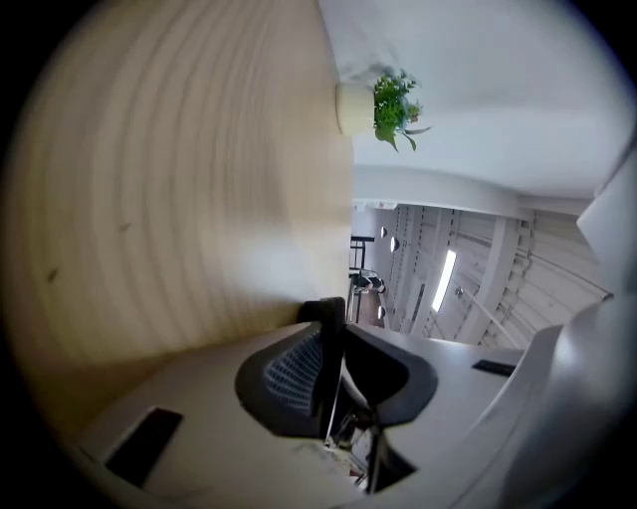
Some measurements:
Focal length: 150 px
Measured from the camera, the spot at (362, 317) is 4.463 meters away.
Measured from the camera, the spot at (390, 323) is 4.395 meters away.
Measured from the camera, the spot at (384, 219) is 5.015 meters away.
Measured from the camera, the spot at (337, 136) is 0.277 meters away.
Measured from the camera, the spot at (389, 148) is 0.707 meters away.
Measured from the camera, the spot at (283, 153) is 0.094 meters away.
